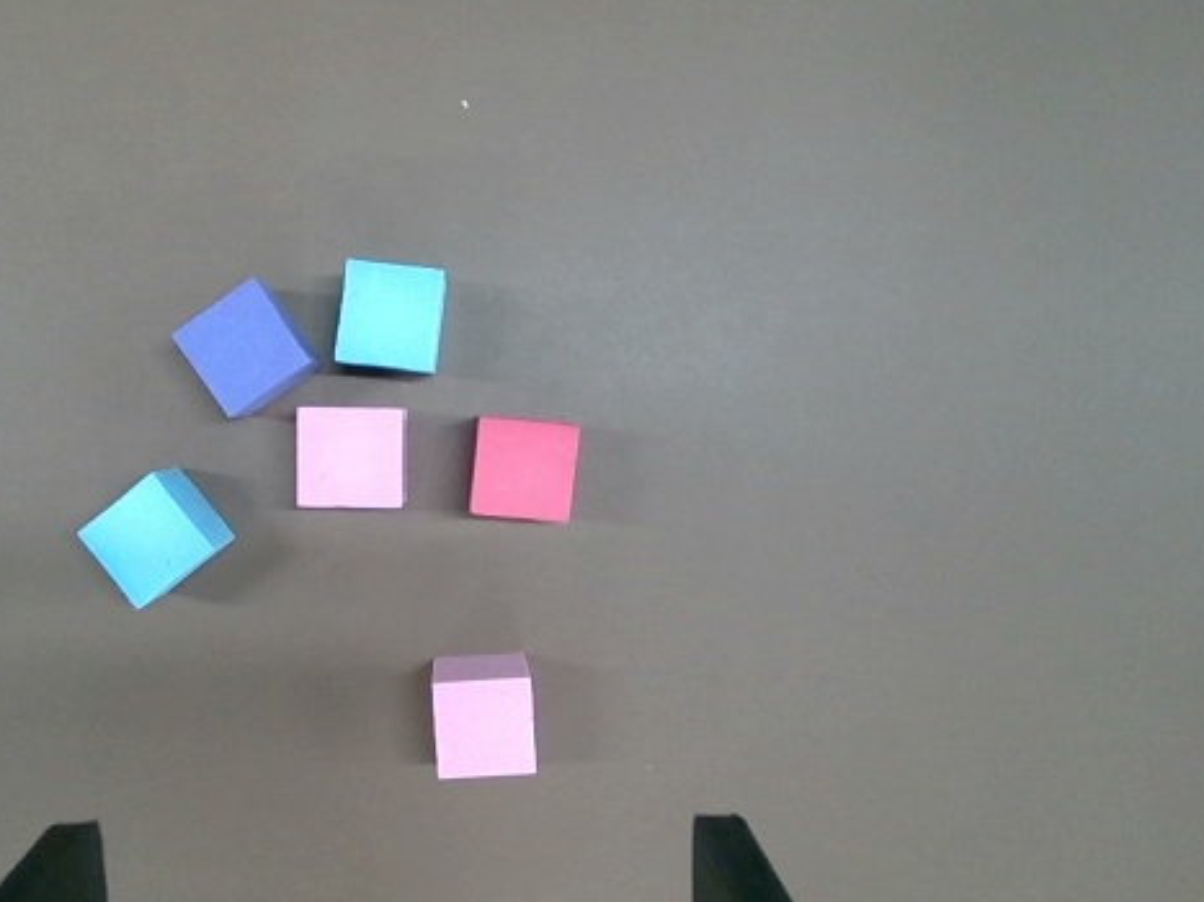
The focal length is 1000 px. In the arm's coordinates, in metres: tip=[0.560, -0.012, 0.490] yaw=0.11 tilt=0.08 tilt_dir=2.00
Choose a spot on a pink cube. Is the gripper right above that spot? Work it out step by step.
Pink cube: pixel (478, 689)
Going straight down, the gripper lands at: (461, 532)
Error right in the picture: about 0.010 m
Error up in the picture: about -0.090 m
Picture right, in the arm's axes = (cos(yaw), sin(yaw)) = (cos(0.11), sin(0.11)) = (0.994, 0.110)
Picture up, in the arm's axes = (-sin(yaw), cos(yaw)) = (-0.110, 0.994)
Move = error right * picture right + error up * picture up = 0.010 * (0.994, 0.110) + (-0.090) * (-0.110, 0.994) = (0.020, -0.088) m
Goal = tip + move = (0.560, -0.012) + (0.020, -0.088) = (0.580, -0.100) m
Distance to move = sqrt(0.020^2 + (-0.088)^2) = 0.090 m
Lined up (within 0.02 m)? 0.090 >= 0.02, so no
